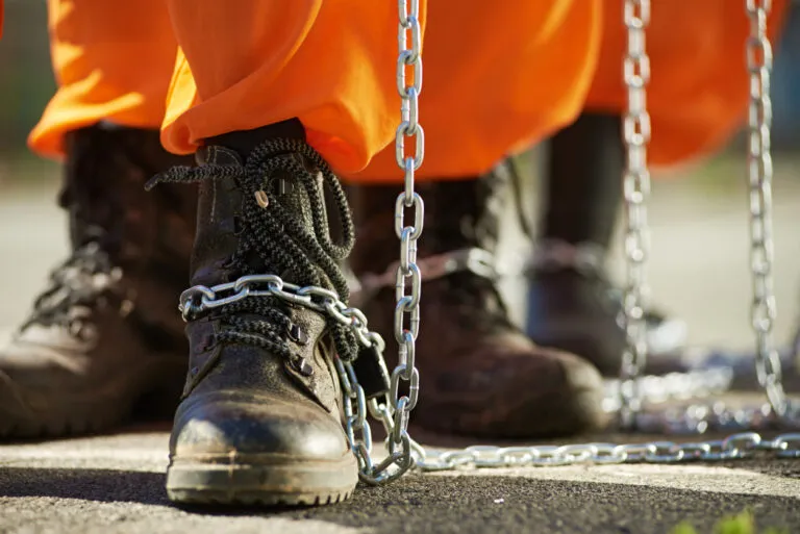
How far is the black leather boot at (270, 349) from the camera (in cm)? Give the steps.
Endpoints: (253, 129), (263, 504)
Physical size ≈ 21.5 cm
Size in the image = √((263 - 253)² + (504 - 129)²) = 375 px
Focal length ≈ 4560 px
Depth = focal length · physical size / size in the image = 4560 · 21.5 / 375 = 261.4 cm
